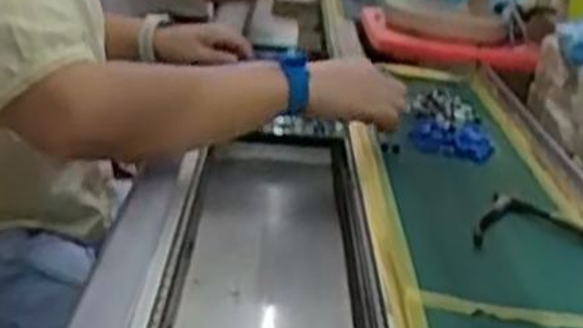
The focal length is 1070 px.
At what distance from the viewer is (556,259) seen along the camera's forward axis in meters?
0.865

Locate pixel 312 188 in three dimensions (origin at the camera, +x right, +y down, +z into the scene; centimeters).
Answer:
(3.1, 3.6, 159.0)

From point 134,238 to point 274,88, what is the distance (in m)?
0.287

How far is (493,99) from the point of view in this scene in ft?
4.551

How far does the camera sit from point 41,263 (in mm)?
1146

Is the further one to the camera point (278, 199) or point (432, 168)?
point (278, 199)

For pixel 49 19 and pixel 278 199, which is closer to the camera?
pixel 49 19

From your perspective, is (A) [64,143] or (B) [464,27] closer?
(A) [64,143]

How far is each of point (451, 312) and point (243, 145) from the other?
2.663 ft

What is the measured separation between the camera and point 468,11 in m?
1.763

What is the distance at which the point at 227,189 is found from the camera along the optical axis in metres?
1.446

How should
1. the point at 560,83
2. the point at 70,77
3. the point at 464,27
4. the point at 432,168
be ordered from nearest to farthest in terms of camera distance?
1. the point at 70,77
2. the point at 432,168
3. the point at 560,83
4. the point at 464,27

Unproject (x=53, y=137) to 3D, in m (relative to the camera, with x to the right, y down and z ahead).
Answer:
(-0.204, -0.023, 0.924)

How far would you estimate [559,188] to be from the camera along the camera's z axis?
1.053 meters

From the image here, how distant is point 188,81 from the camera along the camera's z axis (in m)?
0.962

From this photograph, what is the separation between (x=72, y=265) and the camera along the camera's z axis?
1.159 metres

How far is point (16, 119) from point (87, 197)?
13.56 inches

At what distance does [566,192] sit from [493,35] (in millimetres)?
764

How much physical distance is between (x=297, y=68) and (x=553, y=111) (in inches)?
21.46

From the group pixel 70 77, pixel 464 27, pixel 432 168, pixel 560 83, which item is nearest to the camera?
pixel 70 77

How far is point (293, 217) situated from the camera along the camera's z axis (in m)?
1.552

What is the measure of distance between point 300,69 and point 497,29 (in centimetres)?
84.2

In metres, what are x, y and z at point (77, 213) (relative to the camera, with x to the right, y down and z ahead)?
(-0.246, 0.057, 1.247)
